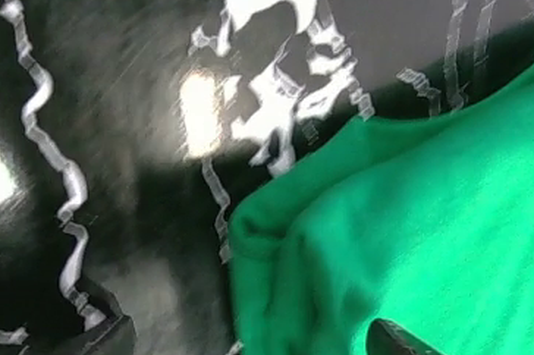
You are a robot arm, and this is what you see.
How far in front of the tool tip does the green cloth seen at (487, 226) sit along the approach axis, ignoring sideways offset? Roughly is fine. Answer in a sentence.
Looking down the gripper's axis, the fingertips are behind the green cloth seen at (487, 226) by 0.05 metres.
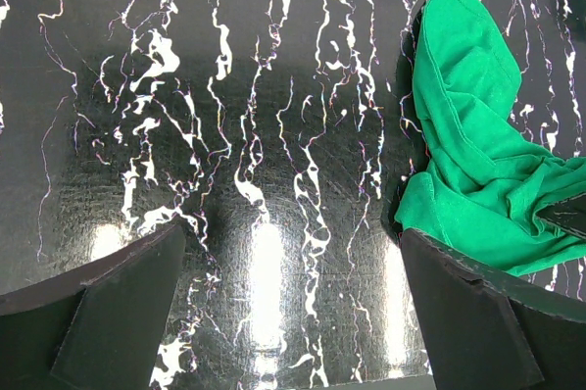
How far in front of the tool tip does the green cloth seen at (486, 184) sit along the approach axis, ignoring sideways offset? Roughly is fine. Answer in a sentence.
Looking down the gripper's axis, the fingertips are behind the green cloth seen at (486, 184) by 0.17 metres.
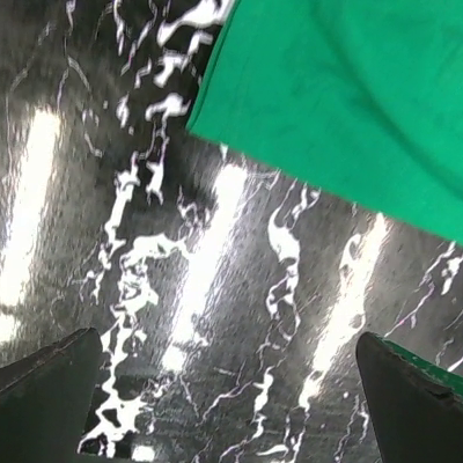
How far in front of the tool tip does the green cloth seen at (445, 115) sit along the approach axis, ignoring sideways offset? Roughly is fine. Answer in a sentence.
Looking down the gripper's axis, the fingertips are behind the green cloth seen at (445, 115) by 0.17 metres.
